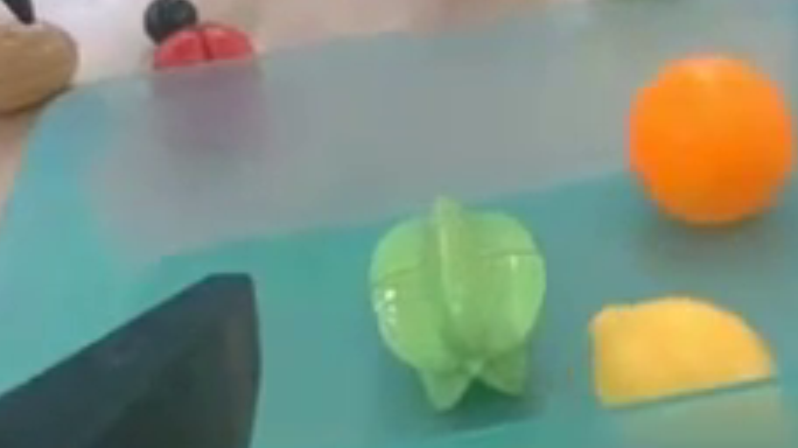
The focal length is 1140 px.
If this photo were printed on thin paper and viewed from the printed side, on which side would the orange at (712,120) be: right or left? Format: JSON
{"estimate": "right"}
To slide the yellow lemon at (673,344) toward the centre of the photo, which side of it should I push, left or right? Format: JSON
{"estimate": "right"}
